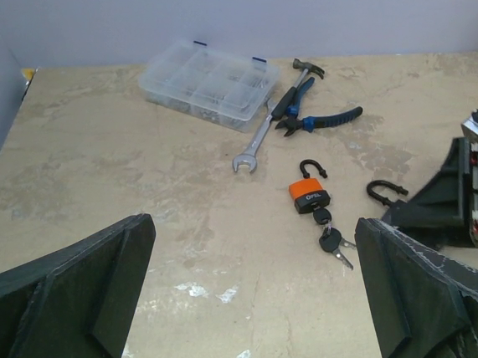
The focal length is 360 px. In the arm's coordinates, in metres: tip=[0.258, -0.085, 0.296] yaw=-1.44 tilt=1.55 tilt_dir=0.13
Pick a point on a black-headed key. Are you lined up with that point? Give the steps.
Black-headed key: at (333, 241)
Where the gripper would land if lowered straight down: below the picture
Gap right in the picture ≈ 0.093 m
Gap up in the picture ≈ 0.142 m
Picture right, in the arm's axes = (cos(yaw), sin(yaw)) = (cos(-1.44), sin(-1.44)) = (0.130, -0.991)
Picture up, in the arm's axes = (-sin(yaw), cos(yaw)) = (0.991, 0.130)
Move = gap right × picture right + gap up × picture up = 0.093 × (0.130, -0.991) + 0.142 × (0.991, 0.130) = (0.153, -0.074) m
New position = tip + move = (0.258, -0.085) + (0.153, -0.074) = (0.411, -0.159) m
Distance to move = √(0.153² + (-0.074)²) = 0.170 m
Lined up (within 0.02 m)? 0.170 ≥ 0.02, so no
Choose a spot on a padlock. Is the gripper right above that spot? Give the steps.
Padlock: at (310, 196)
Where the gripper would land if lowered straight down: below the picture
Gap right in the picture ≈ 0.067 m
Gap up in the picture ≈ 0.199 m
Picture right, in the arm's axes = (cos(yaw), sin(yaw)) = (cos(-1.44), sin(-1.44)) = (0.130, -0.991)
Picture up, in the arm's axes = (-sin(yaw), cos(yaw)) = (0.991, 0.130)
Move = gap right × picture right + gap up × picture up = 0.067 × (0.130, -0.991) + 0.199 × (0.991, 0.130) = (0.206, -0.041) m
New position = tip + move = (0.258, -0.085) + (0.206, -0.041) = (0.464, -0.126) m
Distance to move = √(0.206² + (-0.041)²) = 0.210 m
Lined up (within 0.02 m)? 0.210 ≥ 0.02, so no
